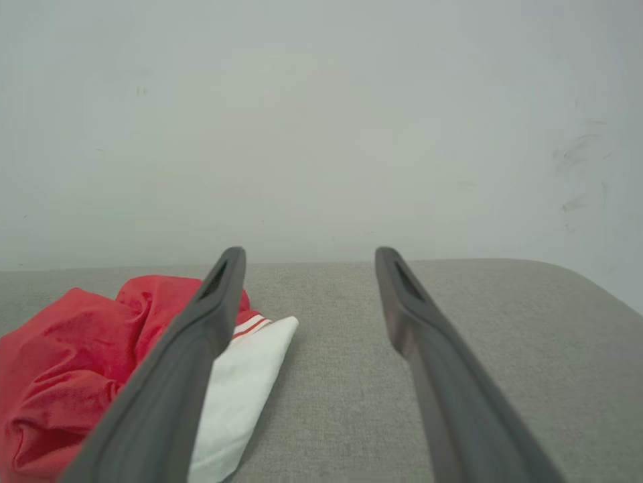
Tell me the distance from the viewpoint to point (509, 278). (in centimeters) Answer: 42.2 cm, roughly.
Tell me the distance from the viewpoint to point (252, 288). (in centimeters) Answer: That's 40.6 cm.
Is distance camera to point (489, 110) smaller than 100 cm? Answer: yes
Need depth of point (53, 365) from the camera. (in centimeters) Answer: 21.2 cm from the camera.
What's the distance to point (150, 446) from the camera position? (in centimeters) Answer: It's about 5.5 cm away.
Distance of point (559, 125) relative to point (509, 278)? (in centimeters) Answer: ~31.3 cm
